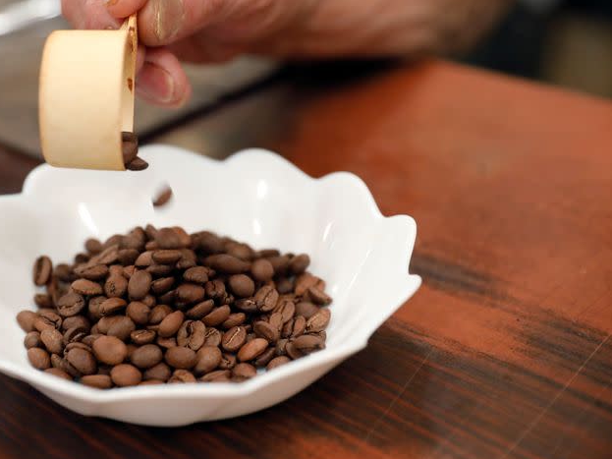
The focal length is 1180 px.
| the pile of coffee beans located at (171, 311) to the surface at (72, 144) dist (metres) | 0.06 |
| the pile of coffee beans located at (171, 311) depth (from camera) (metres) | 0.37 |
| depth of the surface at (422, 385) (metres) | 0.36 |
